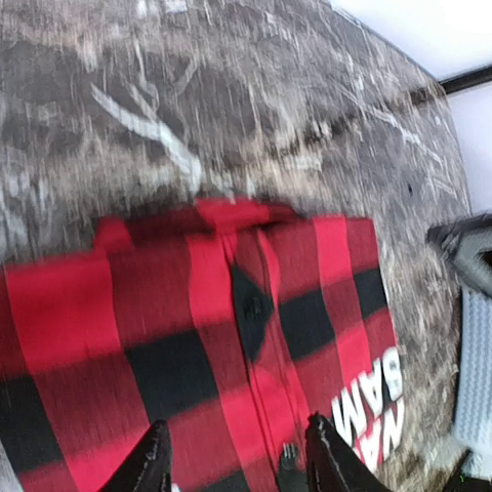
Query: Relative to the gripper, is the white lettering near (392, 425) on the right?
Result: Yep
Query: Is the white lettering located up or down from the flannel, as seen in the picture?
Result: Down
Query: When the flannel is moved to the white lettering, does it go right or left in the photo?
Result: Right
Query: Seen from the camera, does the flannel have to move closer or farther to get over to the white lettering?
Result: Farther
